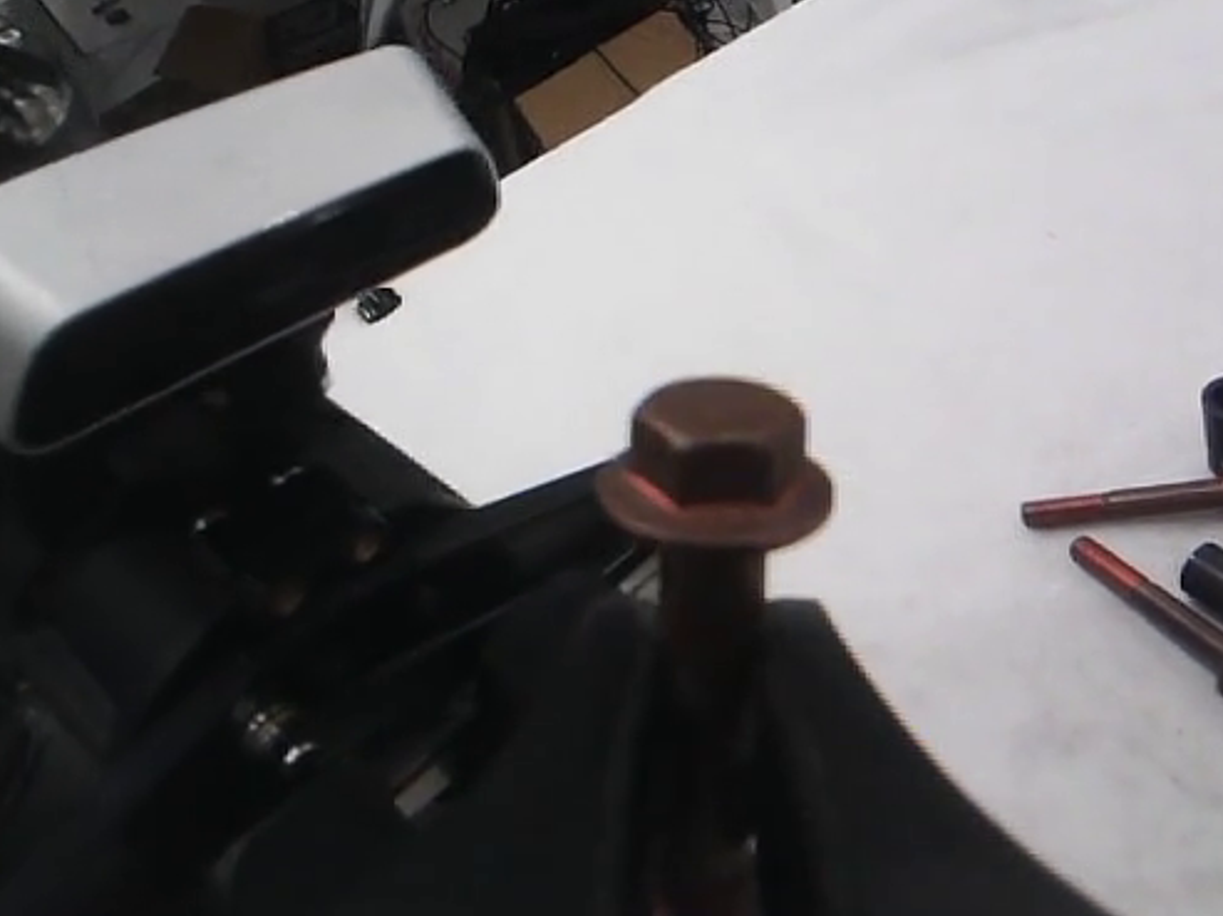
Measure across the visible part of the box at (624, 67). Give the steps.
Physical span ≈ 29.0 cm
Edge pixels: (531, 126), (685, 30)
Span in the image = √((685 - 531)² + (126 - 30)²) = 181 px
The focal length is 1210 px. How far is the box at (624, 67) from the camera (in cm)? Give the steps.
Depth = focal length · physical span / span in the image = 1210 · 29.0 / 181 = 193.9 cm
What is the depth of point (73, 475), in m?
0.18
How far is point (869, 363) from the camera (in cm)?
49.5
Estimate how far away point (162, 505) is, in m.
0.19
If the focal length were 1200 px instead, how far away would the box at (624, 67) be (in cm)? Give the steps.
Depth = focal length · physical span / span in the image = 1200 · 29.0 / 181 = 192.3 cm
